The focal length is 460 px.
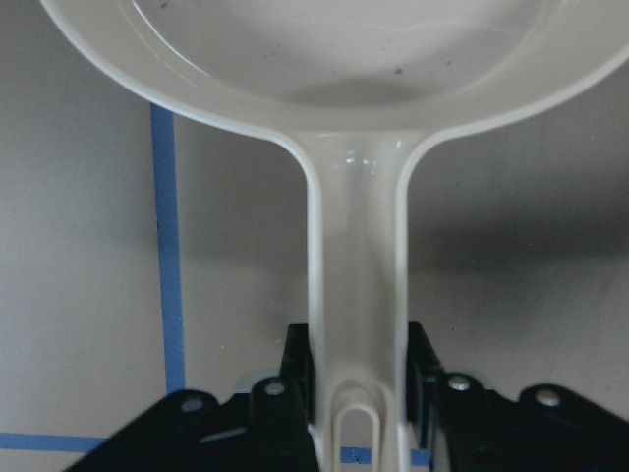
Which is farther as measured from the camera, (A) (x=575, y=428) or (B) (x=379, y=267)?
(B) (x=379, y=267)

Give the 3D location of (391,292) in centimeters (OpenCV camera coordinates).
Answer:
(2.2, 1.8, 14.6)

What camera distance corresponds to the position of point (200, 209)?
0.690ft

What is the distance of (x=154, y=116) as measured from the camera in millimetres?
201

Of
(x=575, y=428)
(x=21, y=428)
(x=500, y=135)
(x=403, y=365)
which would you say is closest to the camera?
(x=575, y=428)

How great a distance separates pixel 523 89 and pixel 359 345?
0.11 metres

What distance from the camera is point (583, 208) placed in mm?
210

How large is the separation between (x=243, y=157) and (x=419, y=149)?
89mm

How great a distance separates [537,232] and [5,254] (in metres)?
0.25

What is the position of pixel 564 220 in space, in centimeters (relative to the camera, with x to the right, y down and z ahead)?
(11.1, -0.6, 21.1)

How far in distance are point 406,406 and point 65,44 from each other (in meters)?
0.20

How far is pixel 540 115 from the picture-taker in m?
0.20

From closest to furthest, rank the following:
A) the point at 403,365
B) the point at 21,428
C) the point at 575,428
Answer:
the point at 575,428 → the point at 403,365 → the point at 21,428

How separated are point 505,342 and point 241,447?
0.17m

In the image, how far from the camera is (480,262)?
21.6cm

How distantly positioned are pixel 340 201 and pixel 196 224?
9.1 centimetres

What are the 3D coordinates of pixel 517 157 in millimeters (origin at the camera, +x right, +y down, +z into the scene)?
(87, -34, 205)

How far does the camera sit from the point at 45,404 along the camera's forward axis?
233 mm

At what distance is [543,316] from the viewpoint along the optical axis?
0.728 feet

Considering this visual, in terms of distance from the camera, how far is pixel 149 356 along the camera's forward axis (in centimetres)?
22.7

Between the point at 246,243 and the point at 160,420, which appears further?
the point at 246,243

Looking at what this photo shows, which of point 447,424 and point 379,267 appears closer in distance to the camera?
point 447,424

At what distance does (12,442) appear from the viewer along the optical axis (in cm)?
23.9
